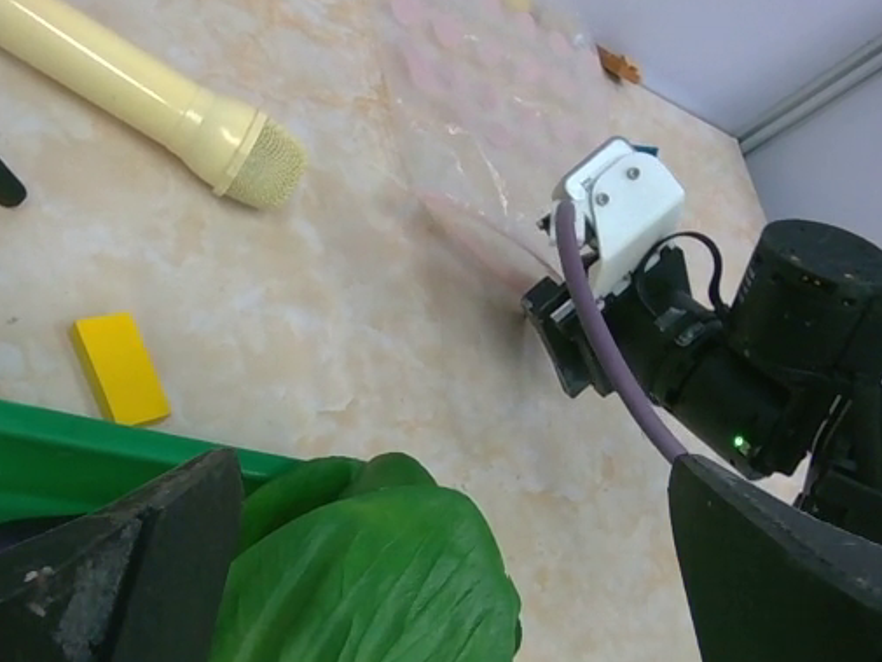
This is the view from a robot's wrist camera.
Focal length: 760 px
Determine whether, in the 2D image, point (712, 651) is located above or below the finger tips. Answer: below
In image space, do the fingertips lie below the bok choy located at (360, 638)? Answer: no
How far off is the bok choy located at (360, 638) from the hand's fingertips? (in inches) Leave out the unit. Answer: 4.5
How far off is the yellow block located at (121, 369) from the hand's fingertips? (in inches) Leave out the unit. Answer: 8.7
